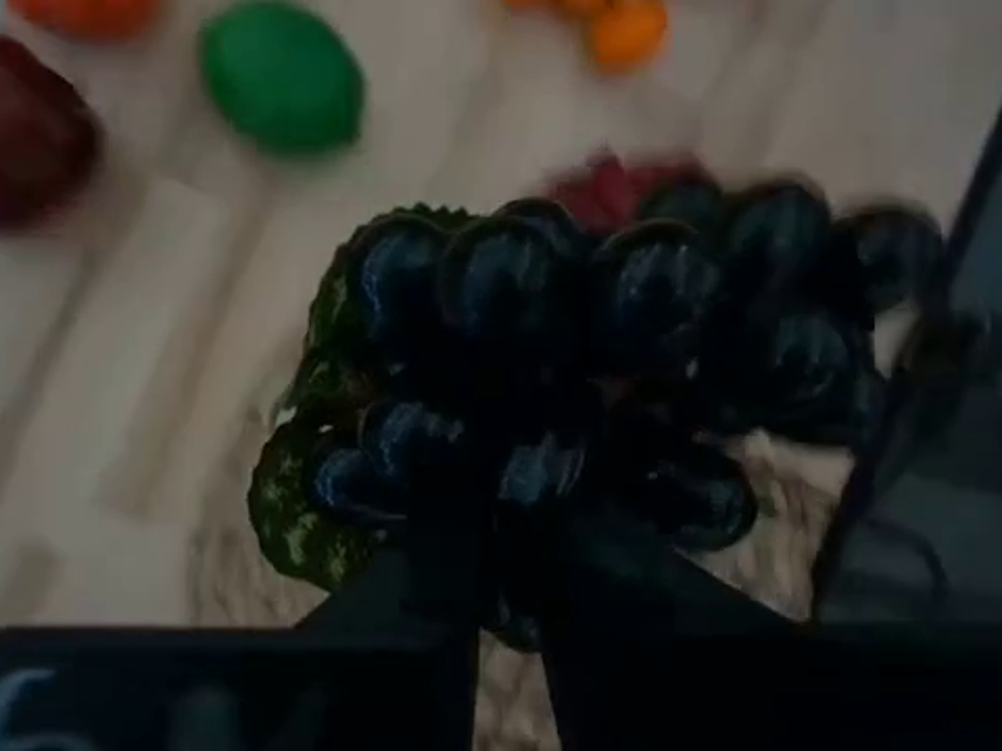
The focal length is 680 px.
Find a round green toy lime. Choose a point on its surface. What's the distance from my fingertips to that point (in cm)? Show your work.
Where the fingertips would meet: at (507, 499), depth ≈ 11.0 cm
Round green toy lime: at (280, 69), depth ≈ 30.8 cm
Ahead = object depth − fingertip depth = 30.8 − 11.0 = 19.8 cm
Right of the fingertips ≈ -8.5 cm
Down from the fingertips ≈ -16.2 cm
Straight-line distance = √(ahead² + right² + down²) = √(19.8² + (-8.5)² + (-16.2)²) = 27.0 cm
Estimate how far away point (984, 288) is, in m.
0.47
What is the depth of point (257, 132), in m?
0.32
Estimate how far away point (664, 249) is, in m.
0.09
